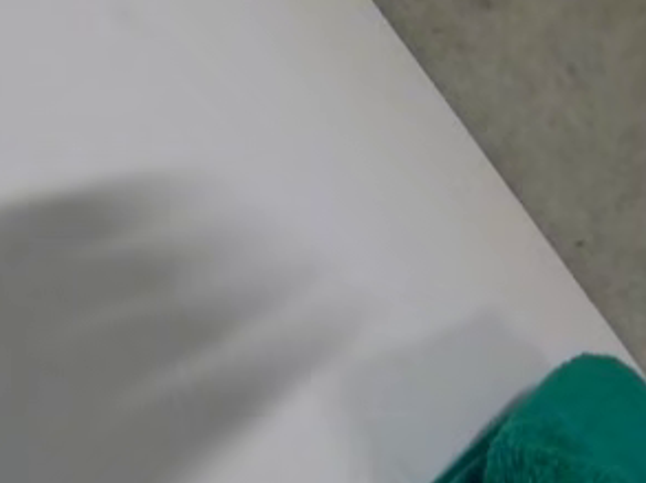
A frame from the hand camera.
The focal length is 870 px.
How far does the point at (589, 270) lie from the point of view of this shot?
About 64.2 centimeters
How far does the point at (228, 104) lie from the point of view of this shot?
About 36.6 centimeters
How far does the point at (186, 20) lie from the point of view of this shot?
About 38.4 centimeters
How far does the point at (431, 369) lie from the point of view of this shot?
About 36.7 centimeters
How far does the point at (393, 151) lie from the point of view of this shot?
About 49.5 centimeters
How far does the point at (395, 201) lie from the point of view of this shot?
About 45.0 centimeters
